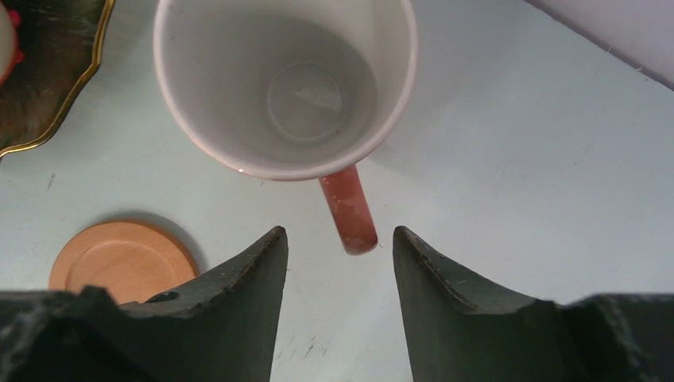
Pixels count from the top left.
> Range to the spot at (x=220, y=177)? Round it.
21 centimetres
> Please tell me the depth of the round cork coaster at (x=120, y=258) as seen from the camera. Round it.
21 centimetres
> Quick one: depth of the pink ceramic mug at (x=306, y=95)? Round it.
21 centimetres
